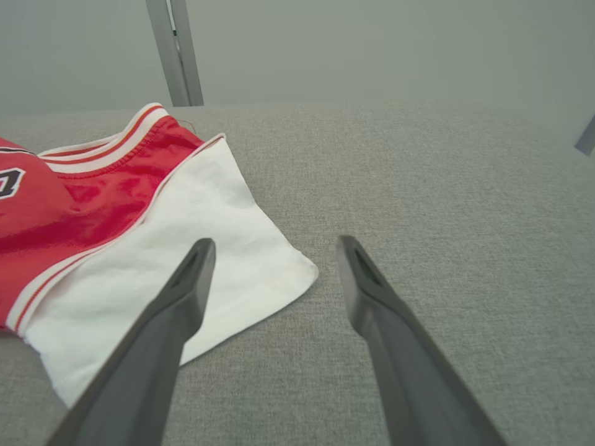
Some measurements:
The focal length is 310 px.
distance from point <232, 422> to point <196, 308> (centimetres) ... 7.8
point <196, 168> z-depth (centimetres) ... 19.1
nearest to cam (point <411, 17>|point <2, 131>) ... point <2, 131>
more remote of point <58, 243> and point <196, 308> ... point <58, 243>
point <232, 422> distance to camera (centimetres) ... 12.9
